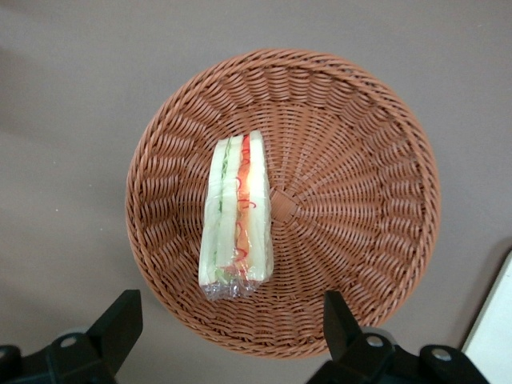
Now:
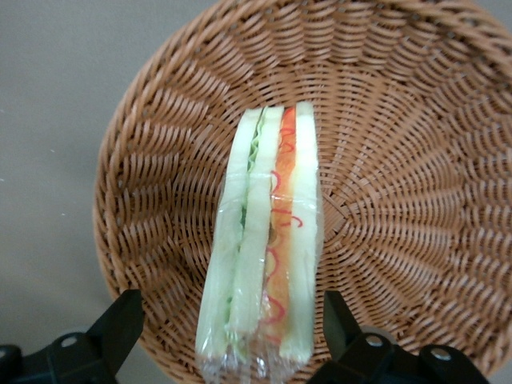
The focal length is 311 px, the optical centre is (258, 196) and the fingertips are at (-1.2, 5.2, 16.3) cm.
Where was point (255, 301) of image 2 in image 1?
[229, 250]
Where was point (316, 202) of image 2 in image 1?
[264, 192]
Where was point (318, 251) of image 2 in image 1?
[266, 220]
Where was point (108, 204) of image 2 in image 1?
[135, 213]
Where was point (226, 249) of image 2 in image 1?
[211, 225]
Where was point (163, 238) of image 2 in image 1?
[173, 235]
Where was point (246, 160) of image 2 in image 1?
[220, 172]
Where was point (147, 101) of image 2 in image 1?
[153, 144]
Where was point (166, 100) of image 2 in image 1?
[165, 141]
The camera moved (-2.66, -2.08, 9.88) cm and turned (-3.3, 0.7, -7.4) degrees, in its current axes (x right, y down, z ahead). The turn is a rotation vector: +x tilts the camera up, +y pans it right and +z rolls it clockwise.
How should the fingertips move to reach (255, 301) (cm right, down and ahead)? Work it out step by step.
In image 1: (229, 250)
Lens distortion: small
With the camera's turn undone = (229, 250) rotated by (3.3, -0.7, 7.4) degrees = (220, 227)
Disparity in y = 227 − 301 = -74 px
Pixels from centre = 227 − 196 = 31 px
Depth = (focal length × move down − pixels from centre × move ahead) / disparity = (311 × (-2.08) − 31 × 9.88) / (-74) = (-646.88 − 306.28) / (-74) = -953.16 / (-74) = 12.9 cm
Right of the camera = (x − centre x) × depth / focal length = (255 − 258) × 12.9 / 311 = -0.1 cm
Down from the camera = (y − centre y) × depth / focal length = (301 − 196) × 12.9 / 311 = 4.4 cm
Offset = (right, down, depth) − fingertips = (-0.1, 4.4, 12.9) − (-1.2, 5.2, 16.3) = (1.1, -0.8, -3.4) cm
If I closed now, would that point be between the fingertips? maybe
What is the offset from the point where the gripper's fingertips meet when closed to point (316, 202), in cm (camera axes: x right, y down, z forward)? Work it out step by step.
In image 1: (264, 192)
Lens distortion: small
With the camera's turn undone = (264, 192) rotated by (3.3, -0.7, 7.4) degrees = (262, 175)
Disparity in x = 262 − 316 = -54 px
Pixels from centre = 262 − 258 = 4 px
Depth = (focal length × move right − pixels from centre × move ahead) / disparity = (311 × (-2.66) − 4 × 9.88) / (-54) = (-827.26 − 39.52) / (-54) = -866.78 / (-54) = 16.1 cm
Right of the camera = (x − centre x) × depth / focal length = (316 − 258) × 16.1 / 311 = 3.0 cm
Down from the camera = (y − centre y) × depth / focal length = (202 − 196) × 16.1 / 311 = 0.3 cm
Offset = (right, down, depth) − fingertips = (3.0, 0.3, 16.1) − (-1.2, 5.2, 16.3) = (4.2, -4.9, -0.2) cm
If I closed now, would that point be between the fingertips? no
